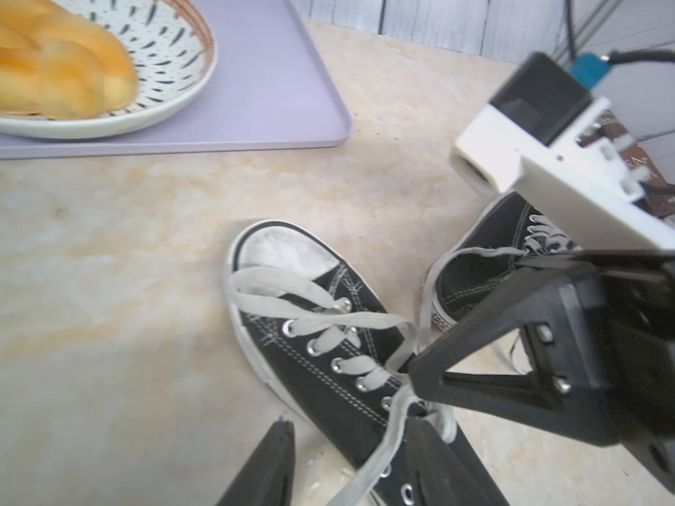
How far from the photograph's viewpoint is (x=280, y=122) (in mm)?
274

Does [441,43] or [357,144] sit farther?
[441,43]

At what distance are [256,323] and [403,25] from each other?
20.35 inches

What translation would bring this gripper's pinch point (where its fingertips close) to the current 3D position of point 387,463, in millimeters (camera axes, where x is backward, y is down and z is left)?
(-39, 40, -22)

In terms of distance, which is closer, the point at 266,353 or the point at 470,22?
the point at 266,353

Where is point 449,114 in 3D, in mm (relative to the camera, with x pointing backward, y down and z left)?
(-392, -175, -153)

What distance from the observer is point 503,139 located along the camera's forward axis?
0.12 meters

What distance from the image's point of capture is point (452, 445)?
5.99 inches

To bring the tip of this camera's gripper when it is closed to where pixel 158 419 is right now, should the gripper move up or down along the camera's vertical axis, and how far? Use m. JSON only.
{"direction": "down", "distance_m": 0.027}

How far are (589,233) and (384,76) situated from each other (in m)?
0.34

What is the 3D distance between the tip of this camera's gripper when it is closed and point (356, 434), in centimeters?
6.2

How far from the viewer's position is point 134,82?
0.721ft

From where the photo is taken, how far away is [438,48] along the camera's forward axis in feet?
1.59

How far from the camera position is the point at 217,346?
17.0 centimetres

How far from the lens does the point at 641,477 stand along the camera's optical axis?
0.22 meters

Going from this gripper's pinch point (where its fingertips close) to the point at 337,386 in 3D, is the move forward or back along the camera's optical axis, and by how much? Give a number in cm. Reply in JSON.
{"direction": "forward", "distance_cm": 5.8}

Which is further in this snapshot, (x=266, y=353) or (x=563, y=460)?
(x=563, y=460)

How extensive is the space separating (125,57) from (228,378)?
0.732ft

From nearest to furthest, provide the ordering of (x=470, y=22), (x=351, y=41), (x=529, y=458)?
(x=529, y=458), (x=351, y=41), (x=470, y=22)

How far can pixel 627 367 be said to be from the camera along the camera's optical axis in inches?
3.79

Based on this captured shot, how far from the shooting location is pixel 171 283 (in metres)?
0.18

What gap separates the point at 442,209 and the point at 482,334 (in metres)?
0.20

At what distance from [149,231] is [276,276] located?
9.9cm

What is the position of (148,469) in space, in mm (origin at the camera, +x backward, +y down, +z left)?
(-135, 99, 93)

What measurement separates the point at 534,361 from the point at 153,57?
327 mm

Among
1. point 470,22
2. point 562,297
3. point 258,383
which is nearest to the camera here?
point 562,297

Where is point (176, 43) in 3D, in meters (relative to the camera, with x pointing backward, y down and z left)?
(-0.247, -0.163, 0.134)
